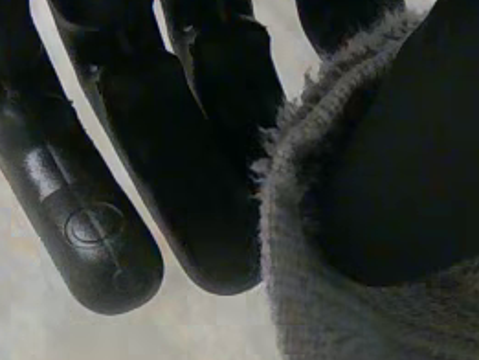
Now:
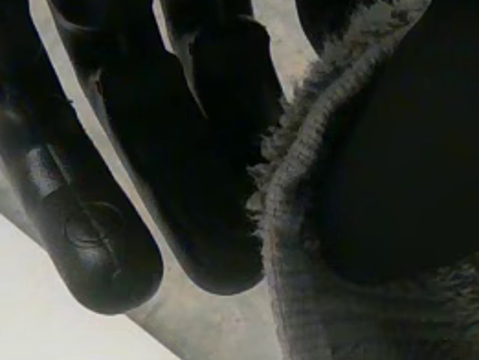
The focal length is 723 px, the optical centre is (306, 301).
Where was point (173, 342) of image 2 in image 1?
out of view
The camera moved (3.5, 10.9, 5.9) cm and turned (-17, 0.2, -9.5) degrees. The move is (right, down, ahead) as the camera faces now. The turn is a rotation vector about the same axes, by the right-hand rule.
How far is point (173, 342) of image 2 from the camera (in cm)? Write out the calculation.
Same point in image 1: out of view, so can't triangulate
Depth by eye ≈ 73.5 cm
